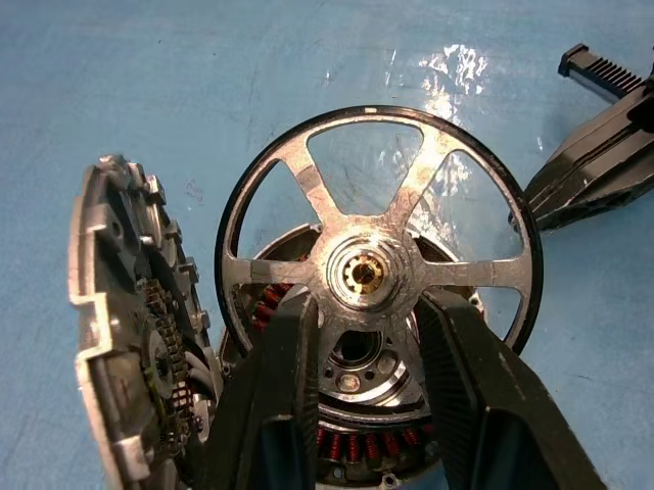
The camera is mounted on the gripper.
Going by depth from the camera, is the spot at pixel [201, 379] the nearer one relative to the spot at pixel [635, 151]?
yes
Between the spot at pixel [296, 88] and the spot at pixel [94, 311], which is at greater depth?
the spot at pixel [296, 88]
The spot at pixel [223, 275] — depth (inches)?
4.1in
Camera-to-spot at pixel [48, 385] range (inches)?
6.9in
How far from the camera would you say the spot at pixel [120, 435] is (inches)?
2.5in
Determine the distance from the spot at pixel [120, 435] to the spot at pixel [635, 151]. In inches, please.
6.9in
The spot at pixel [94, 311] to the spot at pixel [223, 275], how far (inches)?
1.7in
